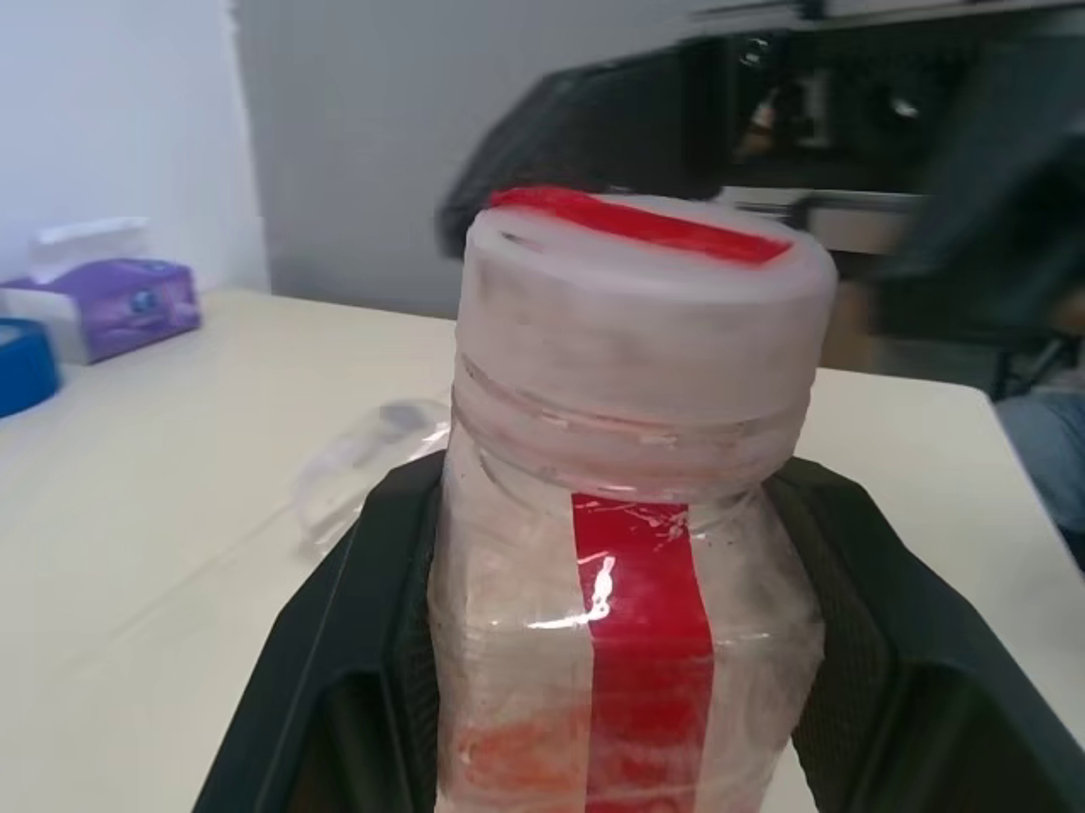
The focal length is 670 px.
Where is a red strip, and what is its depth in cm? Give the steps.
Position in the image: (650, 627)
Edges: (596, 655), (713, 650)
Span in pixels = sqrt((713 - 596)**2 + (655 - 650)**2) = 117 px
Physical span ~ 1.1 cm
Depth = focal length * physical span / span in pixels = 670 * 1.1 / 117 = 6.3 cm
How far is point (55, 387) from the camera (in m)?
0.491
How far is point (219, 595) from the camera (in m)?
0.296
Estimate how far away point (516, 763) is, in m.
0.066
